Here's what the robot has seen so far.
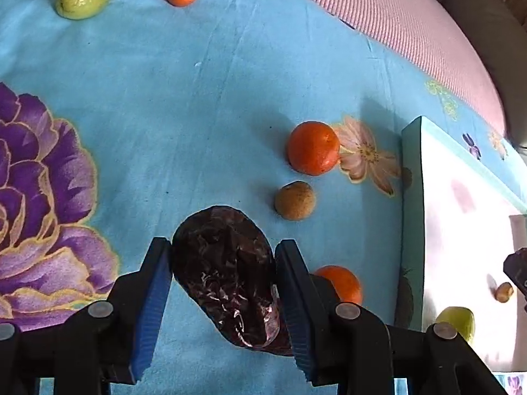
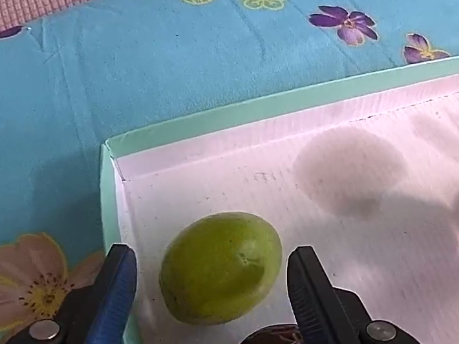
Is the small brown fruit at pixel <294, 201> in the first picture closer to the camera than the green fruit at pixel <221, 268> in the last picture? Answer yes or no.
no
